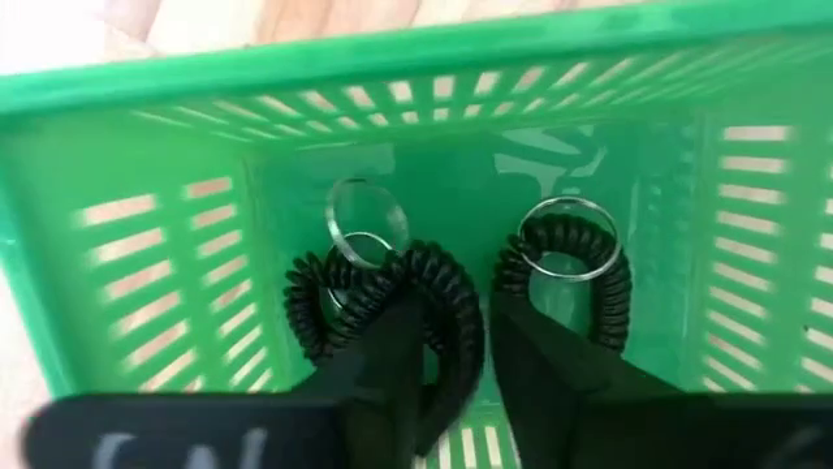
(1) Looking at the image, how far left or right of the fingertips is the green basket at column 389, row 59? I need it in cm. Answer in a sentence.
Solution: The left-right offset of the green basket at column 389, row 59 with respect to the end effector is 1.3 centimetres to the left.
